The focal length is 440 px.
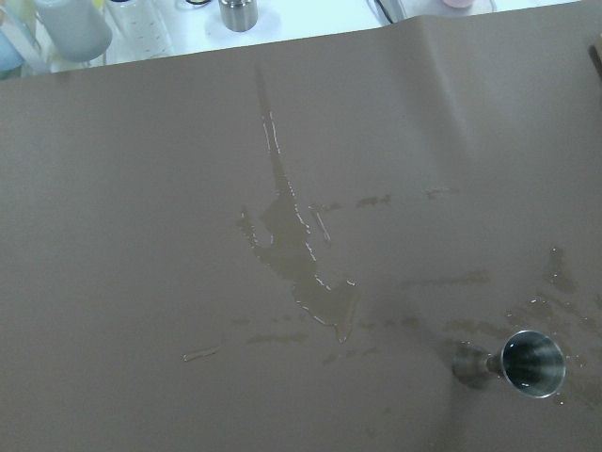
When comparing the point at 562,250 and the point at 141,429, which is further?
the point at 562,250

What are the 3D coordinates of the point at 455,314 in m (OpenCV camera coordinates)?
(0.157, 0.087, 0.445)

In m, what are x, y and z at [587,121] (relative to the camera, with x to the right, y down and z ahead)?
(0.338, -0.126, 0.515)

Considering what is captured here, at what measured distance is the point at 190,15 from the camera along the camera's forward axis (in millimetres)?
700

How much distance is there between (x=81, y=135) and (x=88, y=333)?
0.765 ft

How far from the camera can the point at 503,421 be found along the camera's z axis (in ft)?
1.35

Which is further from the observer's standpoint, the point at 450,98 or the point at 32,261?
the point at 450,98

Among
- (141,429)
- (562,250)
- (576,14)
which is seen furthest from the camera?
(576,14)

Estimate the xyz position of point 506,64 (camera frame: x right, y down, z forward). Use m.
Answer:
(0.254, -0.203, 0.542)

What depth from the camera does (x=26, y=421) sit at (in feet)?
1.36

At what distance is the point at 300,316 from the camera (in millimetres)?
446

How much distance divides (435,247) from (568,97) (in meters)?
0.26

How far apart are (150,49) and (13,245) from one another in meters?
0.30

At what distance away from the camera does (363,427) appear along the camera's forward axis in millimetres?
412

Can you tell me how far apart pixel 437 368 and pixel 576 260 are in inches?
7.52

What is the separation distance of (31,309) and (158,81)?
11.70 inches

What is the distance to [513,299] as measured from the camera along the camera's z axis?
449mm

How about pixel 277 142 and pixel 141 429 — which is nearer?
pixel 141 429

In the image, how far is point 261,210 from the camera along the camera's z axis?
0.48m

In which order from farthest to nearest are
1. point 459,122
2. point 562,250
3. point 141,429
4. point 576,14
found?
point 576,14, point 459,122, point 562,250, point 141,429

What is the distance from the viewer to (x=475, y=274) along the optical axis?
45.8cm

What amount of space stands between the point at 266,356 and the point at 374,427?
0.12 metres

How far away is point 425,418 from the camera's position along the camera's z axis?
41.4 centimetres
